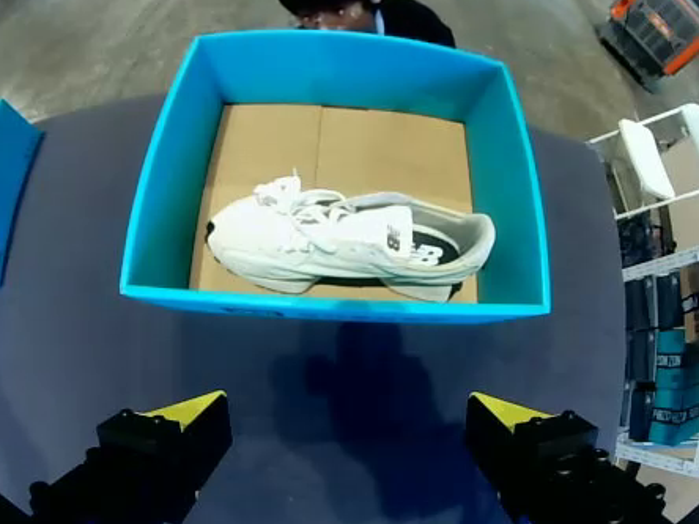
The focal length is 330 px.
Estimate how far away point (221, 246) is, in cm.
31.9
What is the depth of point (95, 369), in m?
0.334
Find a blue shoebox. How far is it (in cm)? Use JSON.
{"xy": [325, 68], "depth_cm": 34.7}
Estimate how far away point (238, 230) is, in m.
0.311
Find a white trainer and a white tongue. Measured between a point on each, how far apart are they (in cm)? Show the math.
White trainer: at (287, 236), depth: about 29.9 cm
White tongue: at (384, 225), depth: about 29.2 cm
Difference across the image: about 8.9 cm
Depth difference = 29.9 - 29.2 = 0.7 cm
Distance = sqrt(difference across the image^2 + depth difference^2) = sqrt(8.9^2 + 0.7^2) = 8.9 cm
